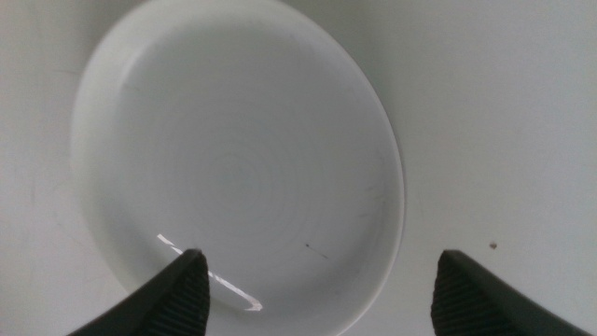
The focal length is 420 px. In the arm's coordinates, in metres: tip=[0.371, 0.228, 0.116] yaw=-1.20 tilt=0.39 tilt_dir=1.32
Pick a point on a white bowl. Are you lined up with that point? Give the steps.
White bowl: pixel (237, 160)
Where the gripper would land: (363, 223)
Error right in the image ≈ -0.061 m
Error up in the image ≈ 0.027 m
Image right, in the arm's axes = (cos(yaw), sin(yaw)) = (cos(-1.20), sin(-1.20)) = (0.362, -0.932)
Image up, in the arm's axes = (-sin(yaw), cos(yaw)) = (0.932, 0.362)
Move = error right * image right + error up * image up = -0.061 * (0.362, -0.932) + 0.027 * (0.932, 0.362) = (0.003, 0.067) m
New position = tip + move = (0.371, 0.228) + (0.003, 0.067) = (0.374, 0.295) m
Length of the move = sqrt(0.003^2 + 0.067^2) = 0.067 m
Lined up (within 0.02 m)? 0.067 >= 0.02, so no
